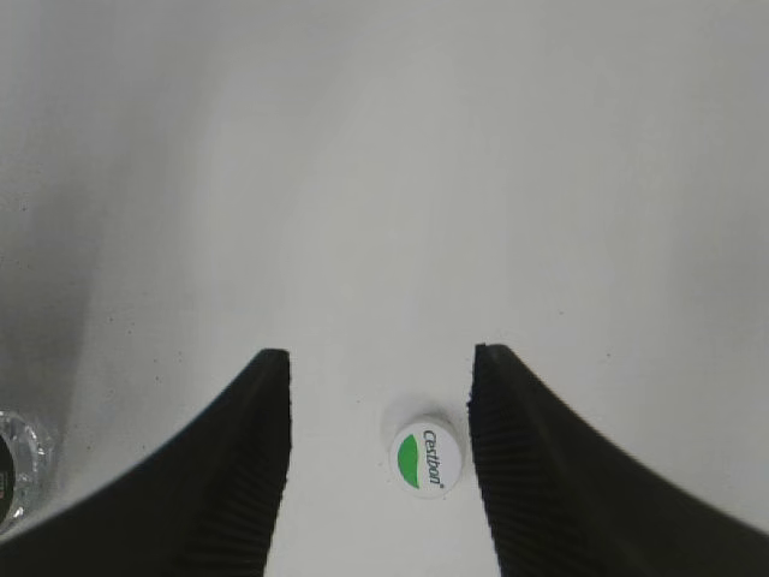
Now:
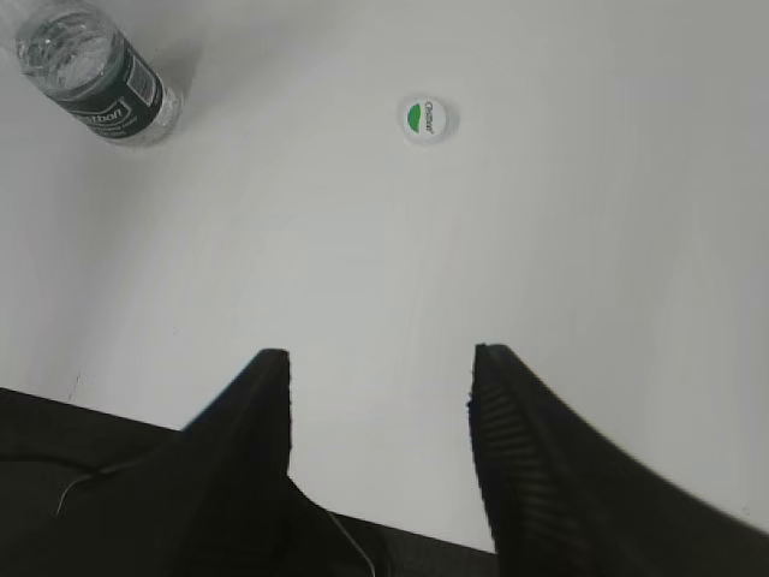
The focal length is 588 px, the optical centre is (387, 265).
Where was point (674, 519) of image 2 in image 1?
on the gripper
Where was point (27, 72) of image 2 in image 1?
out of view
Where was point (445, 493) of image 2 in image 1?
out of view
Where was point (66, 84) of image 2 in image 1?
out of view
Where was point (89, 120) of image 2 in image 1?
out of view
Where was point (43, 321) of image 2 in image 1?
out of view
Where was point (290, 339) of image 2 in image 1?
out of view
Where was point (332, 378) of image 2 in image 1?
out of view
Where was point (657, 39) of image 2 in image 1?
out of view
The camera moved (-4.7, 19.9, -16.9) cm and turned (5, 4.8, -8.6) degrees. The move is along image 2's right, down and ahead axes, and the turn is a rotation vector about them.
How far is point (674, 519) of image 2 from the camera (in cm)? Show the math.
Same point in image 1: it moves with the camera, so can't triangulate
Depth ≈ 6.5 cm
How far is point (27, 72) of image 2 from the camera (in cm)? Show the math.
Same point in image 1: out of view, so can't triangulate
Depth ≈ 32.6 cm
